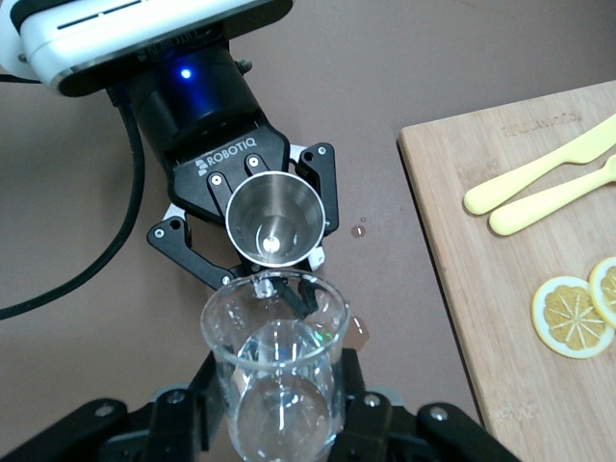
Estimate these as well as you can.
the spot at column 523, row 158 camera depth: 306 millimetres
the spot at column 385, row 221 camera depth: 319 millimetres
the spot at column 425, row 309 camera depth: 299 millimetres
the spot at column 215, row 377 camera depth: 135 millimetres
